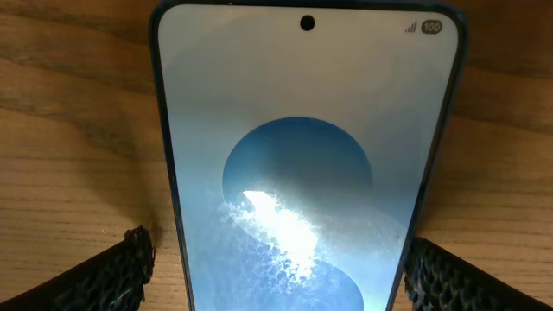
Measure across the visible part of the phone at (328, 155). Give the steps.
True span ≈ 7.6 cm
Endpoints: (166, 155), (435, 155)
Span in pixels = 435 − 166 = 269 px
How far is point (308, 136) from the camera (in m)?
0.075
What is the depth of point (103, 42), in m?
0.073
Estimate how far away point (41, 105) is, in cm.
8.0
